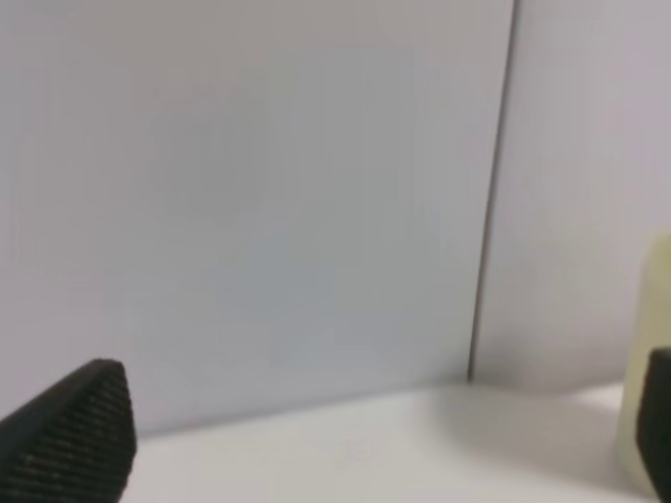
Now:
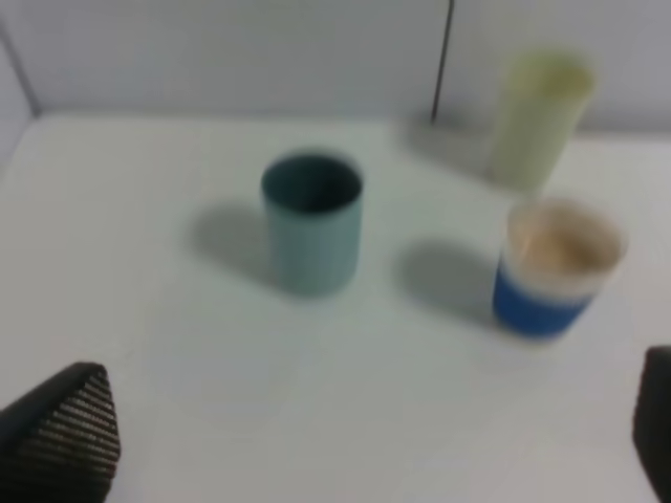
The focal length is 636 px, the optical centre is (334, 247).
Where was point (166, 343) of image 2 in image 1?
out of view
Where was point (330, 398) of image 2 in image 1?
out of view
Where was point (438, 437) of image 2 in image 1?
out of view
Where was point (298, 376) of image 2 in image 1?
out of view
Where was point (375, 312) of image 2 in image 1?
out of view
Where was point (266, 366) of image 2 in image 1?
out of view
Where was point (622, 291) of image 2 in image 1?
out of view
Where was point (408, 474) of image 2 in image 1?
out of view
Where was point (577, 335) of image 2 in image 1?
out of view
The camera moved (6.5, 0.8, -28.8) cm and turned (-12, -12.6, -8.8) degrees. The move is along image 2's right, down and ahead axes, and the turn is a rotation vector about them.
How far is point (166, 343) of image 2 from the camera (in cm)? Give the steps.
Match in image 1: out of view, so can't triangulate
Depth by eye ≈ 47.2 cm
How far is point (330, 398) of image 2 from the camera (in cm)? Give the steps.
Match in image 1: out of view, so can't triangulate
Depth by eye ≈ 44.1 cm
